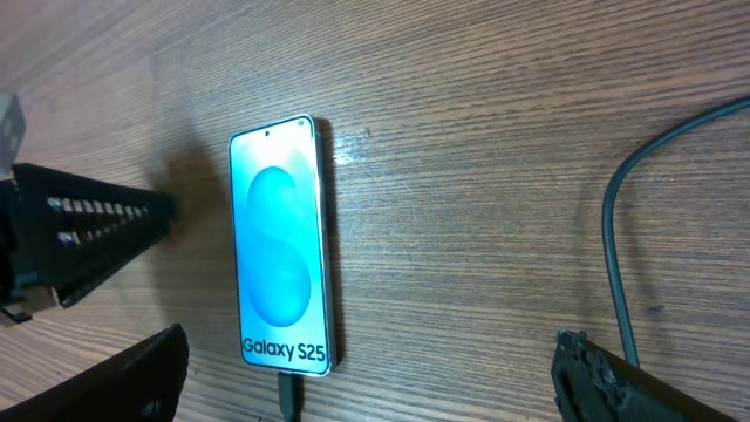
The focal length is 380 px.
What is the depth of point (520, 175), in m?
0.169
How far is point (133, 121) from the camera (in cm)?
30.7
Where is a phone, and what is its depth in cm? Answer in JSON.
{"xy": [285, 300], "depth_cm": 21.8}
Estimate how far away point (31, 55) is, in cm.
39.5
